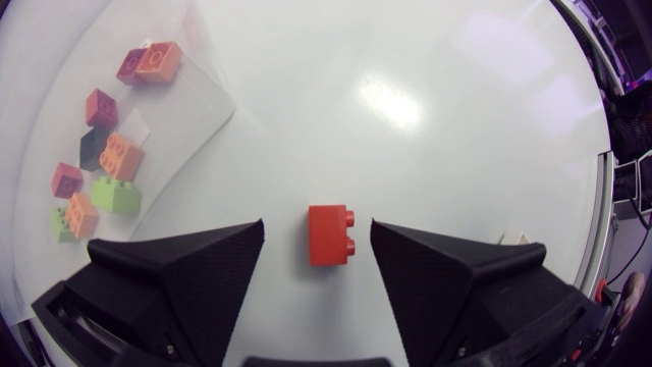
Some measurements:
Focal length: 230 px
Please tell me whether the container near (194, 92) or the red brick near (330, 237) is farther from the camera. the container
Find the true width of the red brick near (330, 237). 2.0cm
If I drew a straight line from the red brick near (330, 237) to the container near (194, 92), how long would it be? 15.1cm
